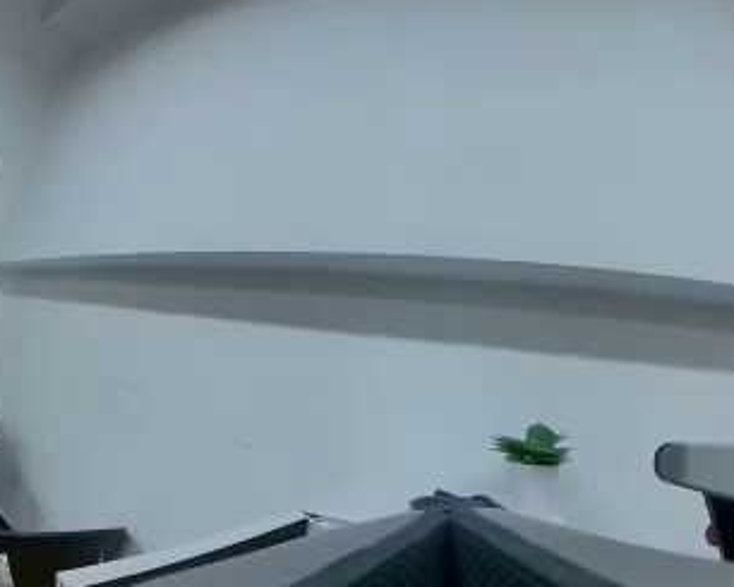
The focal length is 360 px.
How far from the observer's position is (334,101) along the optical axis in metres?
0.96

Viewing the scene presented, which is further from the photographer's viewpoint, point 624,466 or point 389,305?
point 389,305

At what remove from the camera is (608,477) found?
58.6 centimetres

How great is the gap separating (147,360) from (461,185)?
3.671ft

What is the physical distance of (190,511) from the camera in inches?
37.80

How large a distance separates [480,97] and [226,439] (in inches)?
43.65

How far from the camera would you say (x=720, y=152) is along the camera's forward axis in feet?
1.78

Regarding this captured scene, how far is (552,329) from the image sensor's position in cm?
71.6

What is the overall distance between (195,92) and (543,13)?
1188mm

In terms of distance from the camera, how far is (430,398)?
0.78 meters

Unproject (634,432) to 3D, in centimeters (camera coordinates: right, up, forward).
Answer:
(55.3, -28.7, 58.9)

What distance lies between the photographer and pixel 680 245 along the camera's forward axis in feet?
1.76

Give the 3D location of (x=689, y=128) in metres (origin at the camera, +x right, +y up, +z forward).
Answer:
(0.688, 0.401, 0.583)

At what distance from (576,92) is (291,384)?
1.00m

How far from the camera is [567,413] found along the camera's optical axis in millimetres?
656

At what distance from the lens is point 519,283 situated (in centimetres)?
75.6

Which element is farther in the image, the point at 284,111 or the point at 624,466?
the point at 284,111

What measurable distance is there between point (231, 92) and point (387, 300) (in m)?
0.91

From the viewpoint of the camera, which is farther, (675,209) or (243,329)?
(243,329)

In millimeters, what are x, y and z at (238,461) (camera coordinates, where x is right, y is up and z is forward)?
(-366, -448, 932)

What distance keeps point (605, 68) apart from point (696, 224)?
45.5cm
